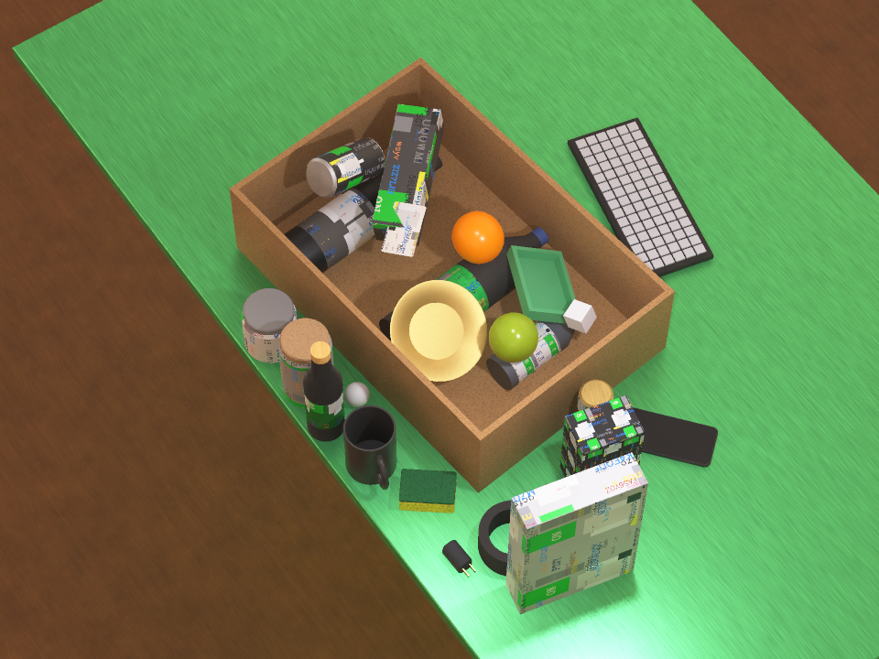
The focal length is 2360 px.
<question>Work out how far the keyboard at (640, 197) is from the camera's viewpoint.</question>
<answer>3.92 m</answer>
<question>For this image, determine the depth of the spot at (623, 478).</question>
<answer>3.34 m</answer>
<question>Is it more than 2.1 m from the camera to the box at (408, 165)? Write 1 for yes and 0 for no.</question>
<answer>1</answer>
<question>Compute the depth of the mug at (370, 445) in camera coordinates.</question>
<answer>3.69 m</answer>
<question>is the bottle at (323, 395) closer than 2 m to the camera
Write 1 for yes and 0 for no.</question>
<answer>0</answer>
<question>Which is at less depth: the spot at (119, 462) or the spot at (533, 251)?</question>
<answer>the spot at (533, 251)</answer>
